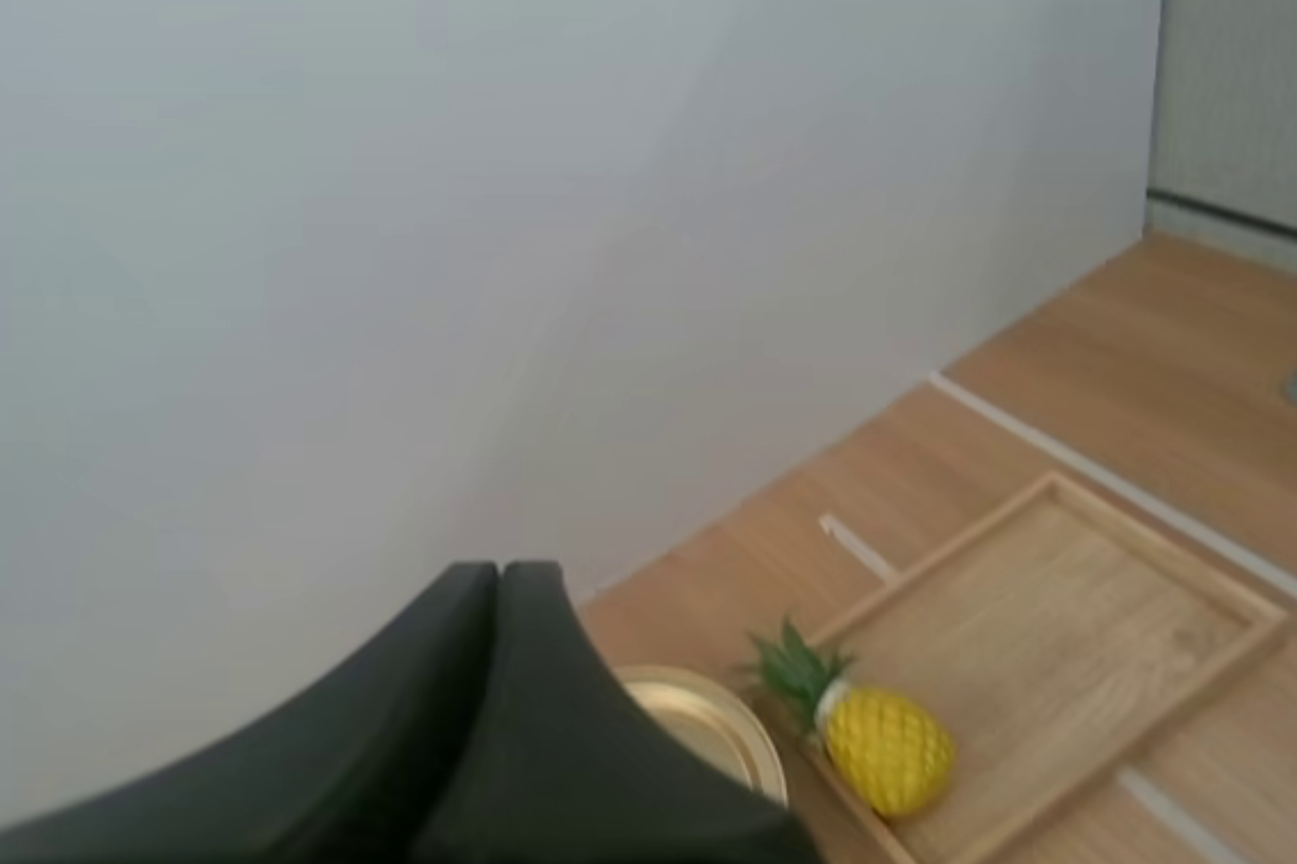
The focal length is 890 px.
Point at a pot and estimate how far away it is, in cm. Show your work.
Pixel: (730, 721)
Edges: (643, 667), (785, 780)
Size in pixels = √((785 - 643)² + (780 - 667)²) = 181 px
True size ≈ 10.5 cm
Depth = focal length × true size / size in pixels = 890 × 10.5 / 181 = 51.6 cm
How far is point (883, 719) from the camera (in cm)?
46.7
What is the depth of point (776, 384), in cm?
65.7
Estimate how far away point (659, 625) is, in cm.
63.6
